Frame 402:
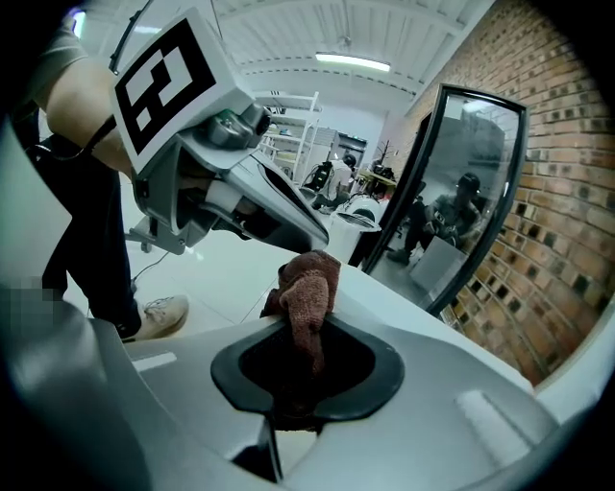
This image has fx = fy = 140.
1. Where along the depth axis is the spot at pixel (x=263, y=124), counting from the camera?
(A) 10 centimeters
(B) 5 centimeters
(A) 10 centimeters
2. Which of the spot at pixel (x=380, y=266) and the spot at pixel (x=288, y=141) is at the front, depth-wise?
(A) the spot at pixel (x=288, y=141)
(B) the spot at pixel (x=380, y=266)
(B) the spot at pixel (x=380, y=266)
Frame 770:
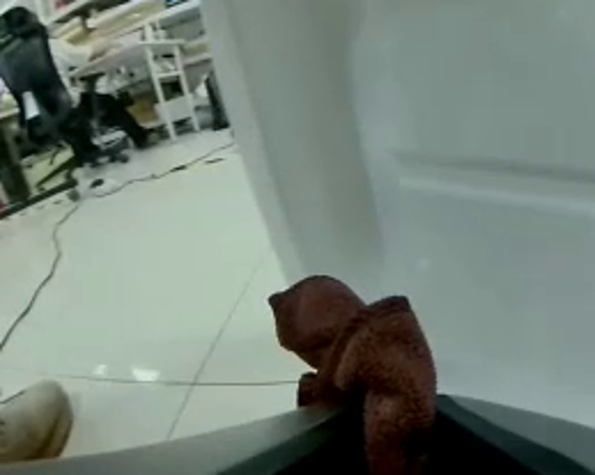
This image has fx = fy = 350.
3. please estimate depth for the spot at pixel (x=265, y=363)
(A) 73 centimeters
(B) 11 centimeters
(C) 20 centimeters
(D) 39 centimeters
(D) 39 centimeters
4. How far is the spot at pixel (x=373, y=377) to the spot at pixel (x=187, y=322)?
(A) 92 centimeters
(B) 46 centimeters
(B) 46 centimeters
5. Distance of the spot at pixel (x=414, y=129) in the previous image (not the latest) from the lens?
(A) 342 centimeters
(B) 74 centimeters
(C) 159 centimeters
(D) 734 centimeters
(C) 159 centimeters
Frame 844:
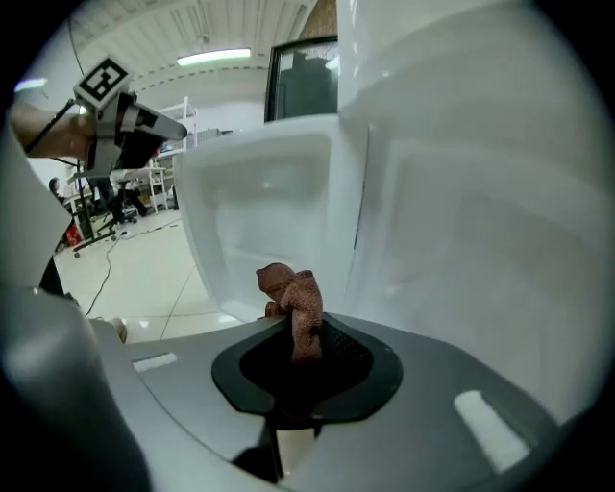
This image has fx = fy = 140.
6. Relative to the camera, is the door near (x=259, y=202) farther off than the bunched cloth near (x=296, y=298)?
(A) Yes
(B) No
(A) Yes
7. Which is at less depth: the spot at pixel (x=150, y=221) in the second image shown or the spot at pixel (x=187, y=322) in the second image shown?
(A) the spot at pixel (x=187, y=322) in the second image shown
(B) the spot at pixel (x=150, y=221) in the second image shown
(A) the spot at pixel (x=187, y=322) in the second image shown
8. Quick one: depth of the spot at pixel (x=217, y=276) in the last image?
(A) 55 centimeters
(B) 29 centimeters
(B) 29 centimeters
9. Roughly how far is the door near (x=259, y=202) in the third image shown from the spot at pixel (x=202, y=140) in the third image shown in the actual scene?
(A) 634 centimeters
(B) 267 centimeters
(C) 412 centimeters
(C) 412 centimeters
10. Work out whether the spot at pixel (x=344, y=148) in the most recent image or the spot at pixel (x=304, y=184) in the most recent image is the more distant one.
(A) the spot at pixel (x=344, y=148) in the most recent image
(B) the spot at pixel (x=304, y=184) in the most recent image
(B) the spot at pixel (x=304, y=184) in the most recent image
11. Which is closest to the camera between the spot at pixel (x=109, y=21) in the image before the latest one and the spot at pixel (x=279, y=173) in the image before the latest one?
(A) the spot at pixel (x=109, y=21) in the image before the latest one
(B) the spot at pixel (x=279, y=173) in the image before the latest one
(B) the spot at pixel (x=279, y=173) in the image before the latest one
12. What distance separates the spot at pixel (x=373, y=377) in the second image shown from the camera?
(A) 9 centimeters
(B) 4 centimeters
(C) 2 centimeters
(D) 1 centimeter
(A) 9 centimeters
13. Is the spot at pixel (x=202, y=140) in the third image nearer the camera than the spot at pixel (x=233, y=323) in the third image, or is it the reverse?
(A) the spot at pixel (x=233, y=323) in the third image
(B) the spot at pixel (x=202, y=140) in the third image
(A) the spot at pixel (x=233, y=323) in the third image
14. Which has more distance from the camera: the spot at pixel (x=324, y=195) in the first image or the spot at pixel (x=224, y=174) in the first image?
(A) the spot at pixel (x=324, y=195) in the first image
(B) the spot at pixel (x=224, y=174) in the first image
(A) the spot at pixel (x=324, y=195) in the first image
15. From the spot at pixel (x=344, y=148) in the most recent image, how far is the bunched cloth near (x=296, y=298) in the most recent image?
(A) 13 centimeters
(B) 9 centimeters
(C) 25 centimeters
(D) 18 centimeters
(A) 13 centimeters
